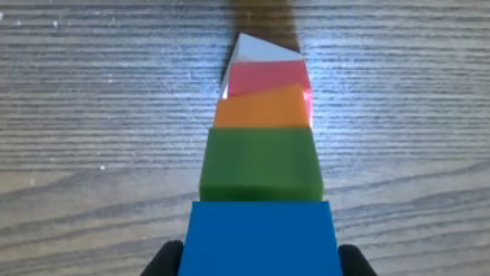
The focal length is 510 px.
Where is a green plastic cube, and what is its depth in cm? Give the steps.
Location: (261, 160)
Edges: (203, 164), (318, 164)
Size in the image = 318 - 203 = 115 px
Physical size ~ 2.5 cm
Distance from the camera = focal length * physical size / size in the image = 510 * 2.5 / 115 = 11.1 cm
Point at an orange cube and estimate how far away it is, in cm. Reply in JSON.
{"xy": [267, 109], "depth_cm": 13.2}
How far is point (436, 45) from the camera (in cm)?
20.1
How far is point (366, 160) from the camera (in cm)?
22.3
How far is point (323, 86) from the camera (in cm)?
20.8
